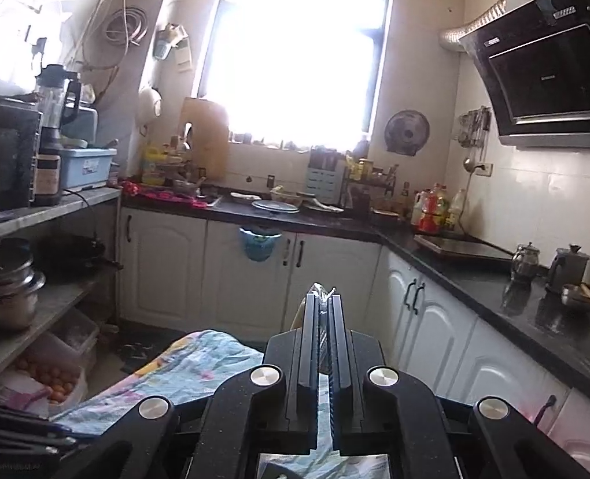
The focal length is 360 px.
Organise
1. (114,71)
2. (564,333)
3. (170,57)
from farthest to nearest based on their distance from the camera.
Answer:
(170,57), (114,71), (564,333)

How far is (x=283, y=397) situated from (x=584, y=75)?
4.442 ft

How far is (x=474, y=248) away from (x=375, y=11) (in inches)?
67.80

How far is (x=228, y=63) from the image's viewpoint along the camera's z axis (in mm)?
1985

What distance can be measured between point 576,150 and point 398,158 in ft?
3.806

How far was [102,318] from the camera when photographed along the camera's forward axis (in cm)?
143.6

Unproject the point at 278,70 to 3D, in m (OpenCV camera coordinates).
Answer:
(-0.116, -1.045, 2.028)

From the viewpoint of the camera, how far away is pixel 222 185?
81.30 inches

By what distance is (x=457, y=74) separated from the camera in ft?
6.648

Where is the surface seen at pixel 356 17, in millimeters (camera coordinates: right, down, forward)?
(388, -1477, 2004)

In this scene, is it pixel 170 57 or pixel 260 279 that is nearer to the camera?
pixel 260 279

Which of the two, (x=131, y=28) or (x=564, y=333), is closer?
(x=564, y=333)

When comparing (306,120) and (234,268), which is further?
(306,120)

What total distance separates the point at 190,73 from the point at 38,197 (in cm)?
135.2

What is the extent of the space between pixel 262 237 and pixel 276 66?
1194 millimetres

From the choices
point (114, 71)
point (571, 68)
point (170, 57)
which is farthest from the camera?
point (170, 57)

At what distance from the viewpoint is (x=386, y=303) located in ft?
5.031

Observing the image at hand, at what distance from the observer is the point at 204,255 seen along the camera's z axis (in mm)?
1594

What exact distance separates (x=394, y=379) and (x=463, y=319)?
3.282 ft

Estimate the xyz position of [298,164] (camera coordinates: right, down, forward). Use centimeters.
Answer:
(2.0, -44.4, 209.3)

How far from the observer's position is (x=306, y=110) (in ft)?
6.838

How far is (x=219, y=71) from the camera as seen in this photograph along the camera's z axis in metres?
1.989

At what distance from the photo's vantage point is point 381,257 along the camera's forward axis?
1657mm
